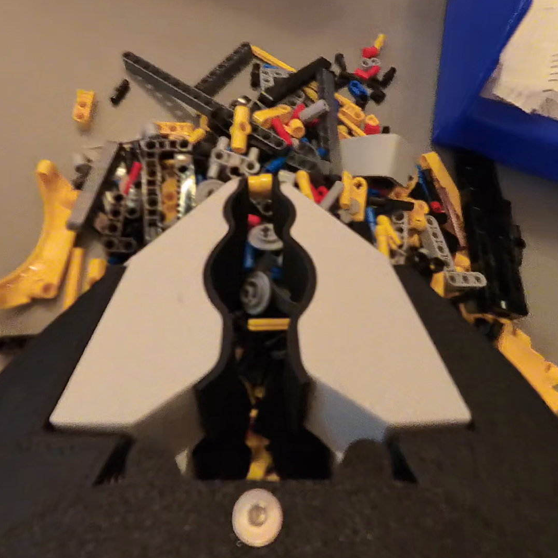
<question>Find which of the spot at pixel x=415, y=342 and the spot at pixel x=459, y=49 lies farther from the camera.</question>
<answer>the spot at pixel x=459, y=49</answer>
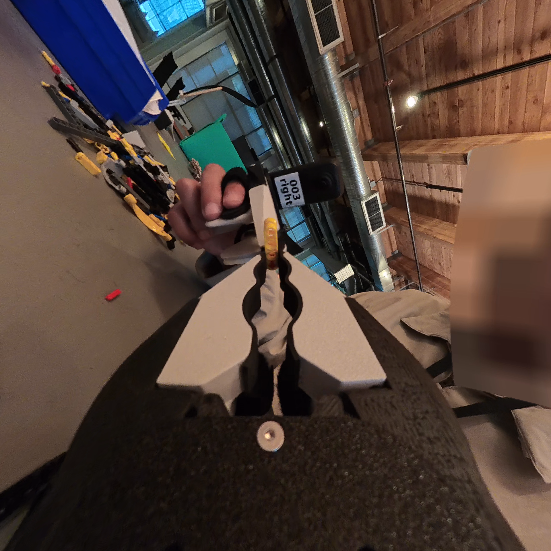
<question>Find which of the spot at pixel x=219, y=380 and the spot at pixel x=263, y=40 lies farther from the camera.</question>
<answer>the spot at pixel x=263, y=40</answer>
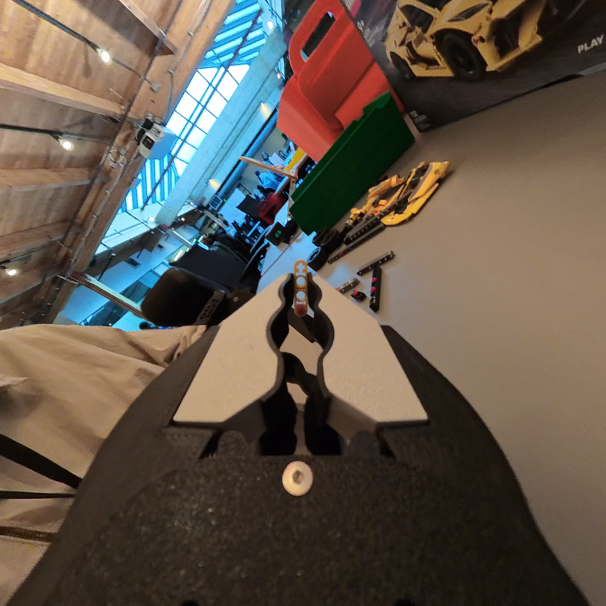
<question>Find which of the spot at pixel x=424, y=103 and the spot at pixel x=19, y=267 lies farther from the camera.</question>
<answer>the spot at pixel x=19, y=267</answer>
